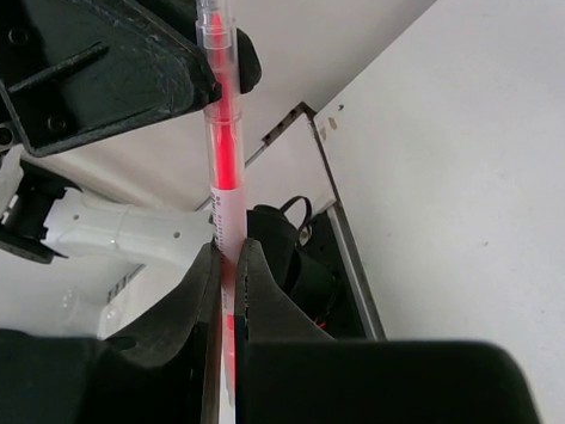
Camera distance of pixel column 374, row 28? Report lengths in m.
0.637 m

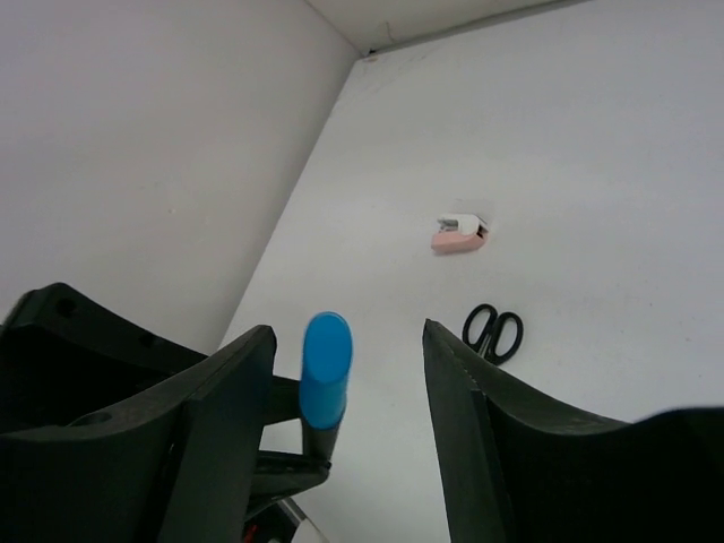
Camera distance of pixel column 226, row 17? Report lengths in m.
0.752 m

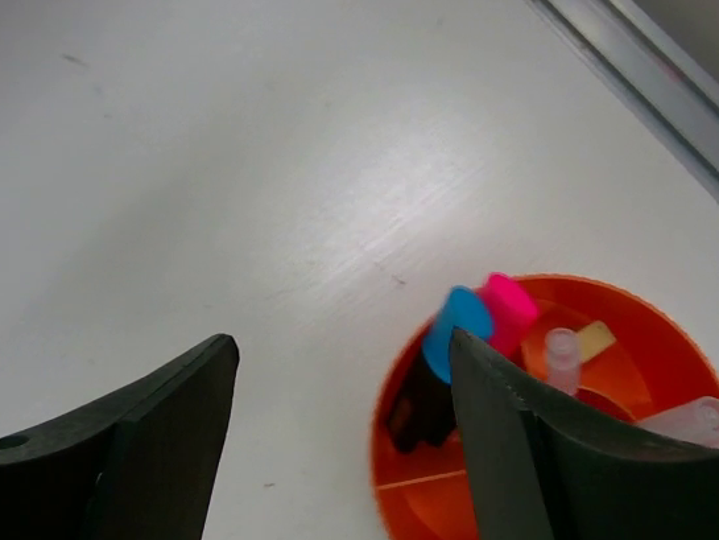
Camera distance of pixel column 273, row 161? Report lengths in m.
0.340 m

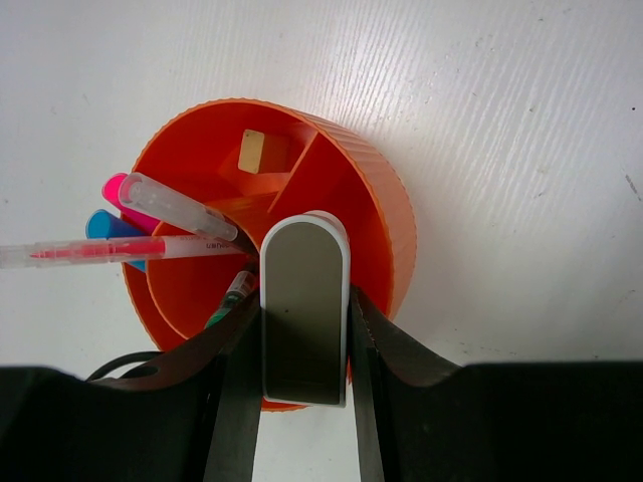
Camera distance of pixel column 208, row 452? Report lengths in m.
0.072 m

